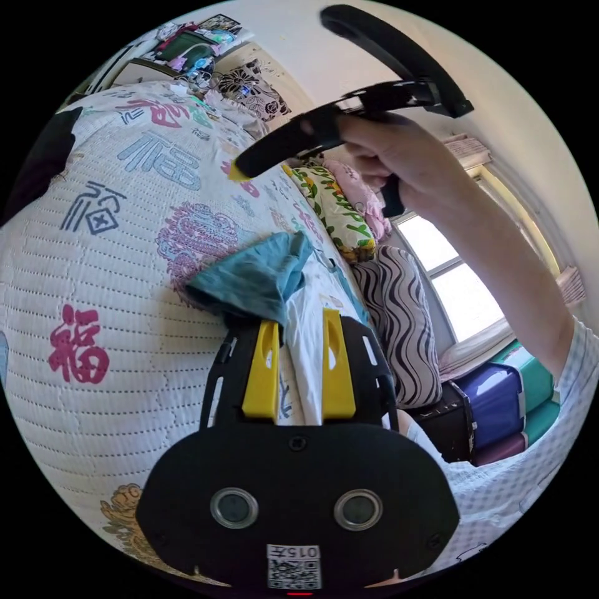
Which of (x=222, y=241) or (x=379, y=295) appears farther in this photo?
(x=379, y=295)

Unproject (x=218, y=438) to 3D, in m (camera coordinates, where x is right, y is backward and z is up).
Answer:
(-0.028, -0.045, -0.044)

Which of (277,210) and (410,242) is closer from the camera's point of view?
(277,210)

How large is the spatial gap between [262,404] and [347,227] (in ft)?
3.690

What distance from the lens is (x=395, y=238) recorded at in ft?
4.500

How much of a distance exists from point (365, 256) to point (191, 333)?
1299 mm

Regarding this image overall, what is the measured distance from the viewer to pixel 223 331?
156mm

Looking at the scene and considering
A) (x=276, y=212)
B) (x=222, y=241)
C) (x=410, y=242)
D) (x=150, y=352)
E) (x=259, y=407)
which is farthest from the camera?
(x=410, y=242)

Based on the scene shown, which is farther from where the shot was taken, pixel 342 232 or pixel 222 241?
pixel 342 232

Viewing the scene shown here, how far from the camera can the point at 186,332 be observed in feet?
0.410

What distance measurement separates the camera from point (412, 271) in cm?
95.6

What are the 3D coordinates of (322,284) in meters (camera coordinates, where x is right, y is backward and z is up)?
(0.050, -0.436, 0.055)

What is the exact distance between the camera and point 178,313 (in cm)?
12.4

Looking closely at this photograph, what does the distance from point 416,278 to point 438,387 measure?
0.647 metres

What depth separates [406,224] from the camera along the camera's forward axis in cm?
152.4

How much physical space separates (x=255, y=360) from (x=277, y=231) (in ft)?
1.111

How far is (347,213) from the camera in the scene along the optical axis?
104.3 centimetres

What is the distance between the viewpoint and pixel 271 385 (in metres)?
0.070

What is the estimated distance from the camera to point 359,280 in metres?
1.165

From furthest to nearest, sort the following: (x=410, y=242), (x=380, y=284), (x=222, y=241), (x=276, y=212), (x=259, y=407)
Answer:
1. (x=410, y=242)
2. (x=380, y=284)
3. (x=276, y=212)
4. (x=222, y=241)
5. (x=259, y=407)

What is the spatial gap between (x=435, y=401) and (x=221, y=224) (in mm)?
1075

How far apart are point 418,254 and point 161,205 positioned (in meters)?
1.831

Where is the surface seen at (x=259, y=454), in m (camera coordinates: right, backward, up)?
(-0.014, -0.042, -0.046)
